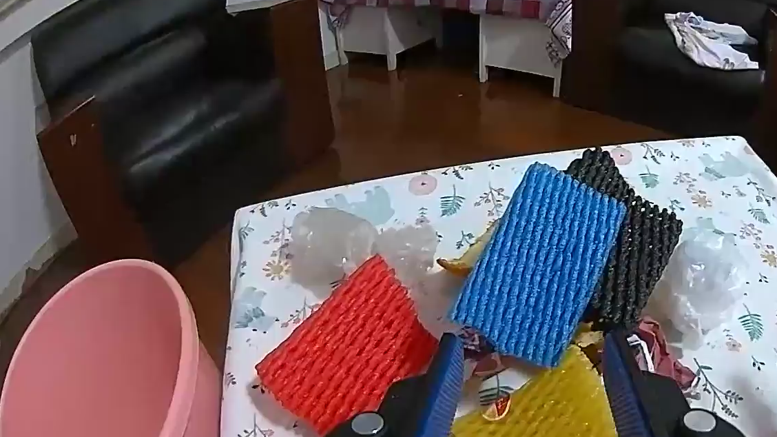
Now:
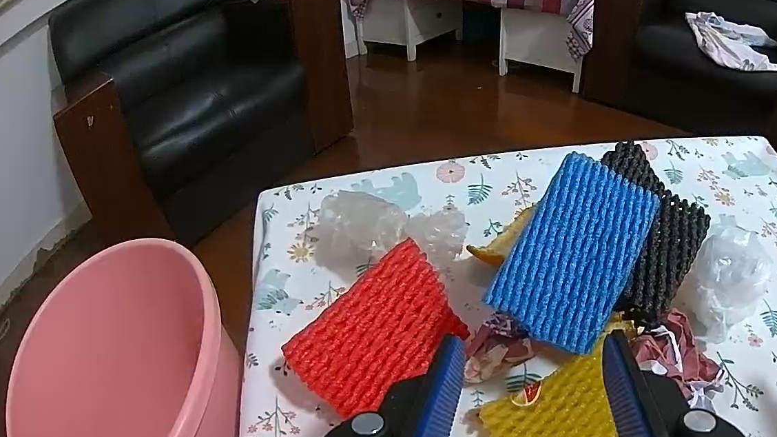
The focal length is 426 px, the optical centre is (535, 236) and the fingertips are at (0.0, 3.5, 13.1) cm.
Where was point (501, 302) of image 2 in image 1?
[466, 317]
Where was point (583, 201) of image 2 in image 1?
[546, 213]
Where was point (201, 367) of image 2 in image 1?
[181, 385]
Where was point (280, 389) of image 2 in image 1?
[258, 407]
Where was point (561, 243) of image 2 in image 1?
[524, 256]
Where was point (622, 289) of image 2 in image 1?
[588, 300]
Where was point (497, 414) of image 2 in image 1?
[469, 429]
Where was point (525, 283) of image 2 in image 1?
[489, 297]
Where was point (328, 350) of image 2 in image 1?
[301, 368]
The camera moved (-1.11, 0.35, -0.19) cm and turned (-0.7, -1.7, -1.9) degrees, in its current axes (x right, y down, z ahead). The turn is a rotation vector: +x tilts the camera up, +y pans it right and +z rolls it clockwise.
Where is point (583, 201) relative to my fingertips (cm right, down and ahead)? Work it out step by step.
Match in image 1: (546, 213)
Lens distortion: small
Corrected for the turn = (546, 213) rotated by (0.7, 1.7, 1.9) degrees = (560, 208)
Shift in x = 560 - 583 = -23 px
Pixels from centre = 560 - 535 = 25 px
Depth = (focal length × move right - pixels from centre × move ahead) / shift = (426 × (-1.11) - 25 × (-0.19)) / (-23) = (-472.86 - (-4.75)) / (-23) = -468.11 / (-23) = 20.4 cm
Right of the camera = (x - centre x) × depth / focal length = (583 - 535) × 20.4 / 426 = 2.3 cm
Down from the camera = (y - centre y) × depth / focal length = (201 - 236) × 20.4 / 426 = -1.7 cm
Offset = (right, down, depth) - fingertips = (2.3, -1.7, 20.4) - (0.0, 3.5, 13.1) = (2.3, -5.2, 7.3) cm
Between the fingers? no
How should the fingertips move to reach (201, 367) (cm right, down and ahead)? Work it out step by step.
Match in image 1: (181, 385)
Lens distortion: too large to triangulate
Depth by eye ≈ 16.1 cm
Right of the camera ≈ -17.2 cm
Down from the camera ≈ 6.7 cm
Offset = (right, down, depth) - fingertips = (-17.2, 6.7, 16.1) - (0.0, 3.5, 13.1) = (-17.2, 3.2, 3.0) cm
Between the fingers? no
